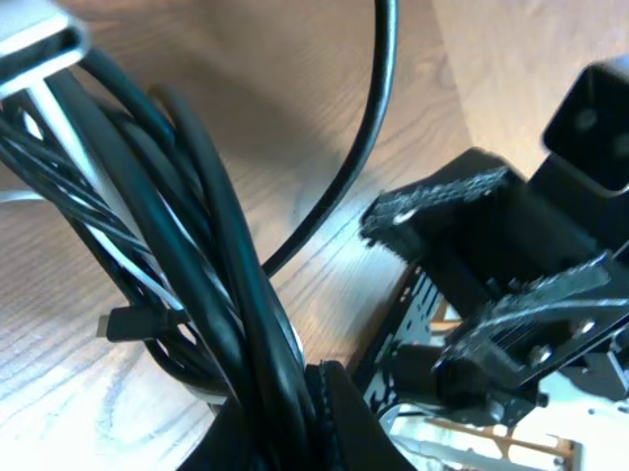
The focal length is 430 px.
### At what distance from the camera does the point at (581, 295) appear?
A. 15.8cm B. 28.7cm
A

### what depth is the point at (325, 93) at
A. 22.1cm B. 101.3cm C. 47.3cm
C

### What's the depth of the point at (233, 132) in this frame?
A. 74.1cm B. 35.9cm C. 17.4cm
B

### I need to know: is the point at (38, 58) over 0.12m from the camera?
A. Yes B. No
B

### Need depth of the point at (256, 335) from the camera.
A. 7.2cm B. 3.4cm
A

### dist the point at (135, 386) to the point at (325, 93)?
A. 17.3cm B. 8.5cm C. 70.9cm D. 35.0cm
D

